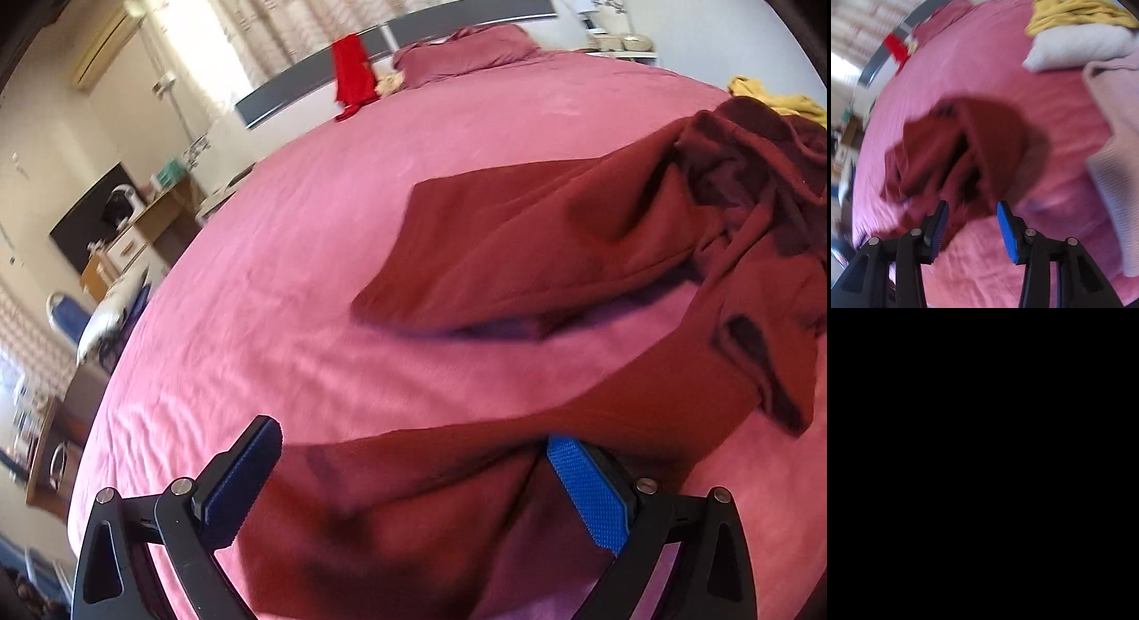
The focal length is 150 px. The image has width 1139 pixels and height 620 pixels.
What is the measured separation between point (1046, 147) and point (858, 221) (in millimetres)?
888

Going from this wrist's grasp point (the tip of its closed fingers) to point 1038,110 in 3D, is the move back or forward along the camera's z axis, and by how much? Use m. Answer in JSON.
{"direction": "forward", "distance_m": 0.030}

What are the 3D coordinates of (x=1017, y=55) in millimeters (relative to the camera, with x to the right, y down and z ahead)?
(59, -171, 205)

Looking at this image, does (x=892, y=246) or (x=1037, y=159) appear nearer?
(x=892, y=246)

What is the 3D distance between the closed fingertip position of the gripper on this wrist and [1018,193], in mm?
48

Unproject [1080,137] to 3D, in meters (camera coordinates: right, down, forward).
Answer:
(0.093, -0.018, 0.120)

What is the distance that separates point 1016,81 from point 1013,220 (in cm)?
18.0

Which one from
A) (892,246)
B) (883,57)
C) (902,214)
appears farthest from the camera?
(883,57)

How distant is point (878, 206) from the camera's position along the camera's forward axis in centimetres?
33.8

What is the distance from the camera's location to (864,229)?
0.396 m

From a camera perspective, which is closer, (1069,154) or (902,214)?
(1069,154)

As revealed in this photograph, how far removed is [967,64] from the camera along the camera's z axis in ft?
0.935

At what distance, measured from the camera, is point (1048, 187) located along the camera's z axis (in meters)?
0.126

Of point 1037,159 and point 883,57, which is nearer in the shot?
point 1037,159

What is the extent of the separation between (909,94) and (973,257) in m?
0.556

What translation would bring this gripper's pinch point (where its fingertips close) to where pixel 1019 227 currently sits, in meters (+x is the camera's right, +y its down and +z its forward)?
(0.031, -0.003, -0.046)

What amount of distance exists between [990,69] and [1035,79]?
0.097 meters

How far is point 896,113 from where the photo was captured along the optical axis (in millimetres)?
502

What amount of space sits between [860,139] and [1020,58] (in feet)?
8.068

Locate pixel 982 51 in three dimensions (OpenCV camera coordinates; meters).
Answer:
(0.000, -0.238, 0.275)

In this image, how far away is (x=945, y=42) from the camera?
539 mm

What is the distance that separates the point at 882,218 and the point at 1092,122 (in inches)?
18.83

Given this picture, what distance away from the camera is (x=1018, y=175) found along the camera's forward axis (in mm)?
149

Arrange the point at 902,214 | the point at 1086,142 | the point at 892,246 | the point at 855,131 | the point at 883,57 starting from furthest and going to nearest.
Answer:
the point at 855,131 → the point at 883,57 → the point at 902,214 → the point at 1086,142 → the point at 892,246

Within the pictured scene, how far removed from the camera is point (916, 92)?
42.5 centimetres

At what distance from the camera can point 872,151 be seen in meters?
0.582

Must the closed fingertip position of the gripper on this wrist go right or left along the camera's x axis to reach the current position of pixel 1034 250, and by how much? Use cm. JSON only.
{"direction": "right", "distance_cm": 3.5}
